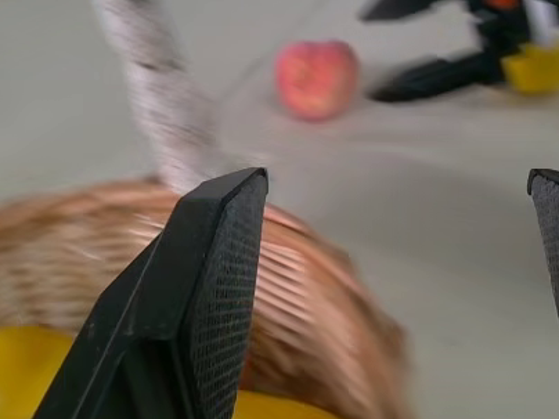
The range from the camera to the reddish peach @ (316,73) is forty centimetres.
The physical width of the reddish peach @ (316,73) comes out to six centimetres.
